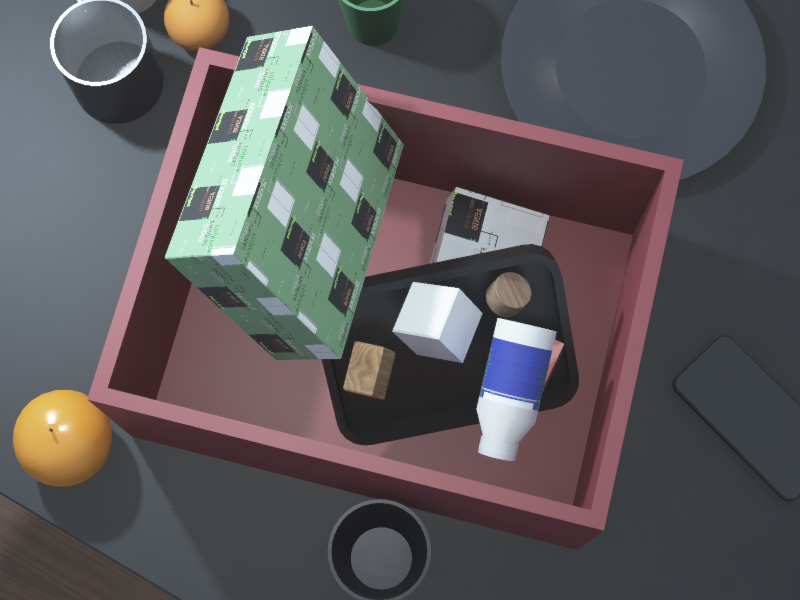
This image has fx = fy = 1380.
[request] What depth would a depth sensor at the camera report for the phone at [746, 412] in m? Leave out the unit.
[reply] 1.20
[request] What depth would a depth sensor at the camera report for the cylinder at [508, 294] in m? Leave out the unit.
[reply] 1.10
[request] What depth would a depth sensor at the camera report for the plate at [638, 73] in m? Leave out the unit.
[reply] 1.29
